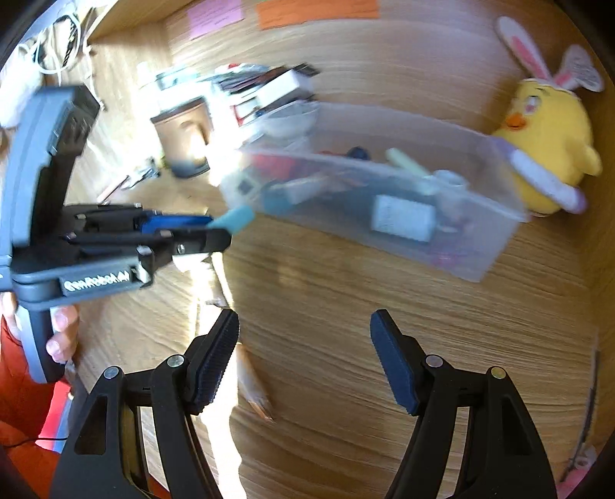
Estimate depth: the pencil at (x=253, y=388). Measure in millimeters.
Around 122 mm.
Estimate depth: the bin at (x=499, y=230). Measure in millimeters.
Around 109 mm.
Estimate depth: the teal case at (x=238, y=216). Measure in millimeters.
Around 174 mm.
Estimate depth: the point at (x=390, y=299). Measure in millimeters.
Around 155 mm.
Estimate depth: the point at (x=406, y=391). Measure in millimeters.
Around 64 mm.
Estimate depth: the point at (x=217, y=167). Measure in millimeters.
Around 207 mm.
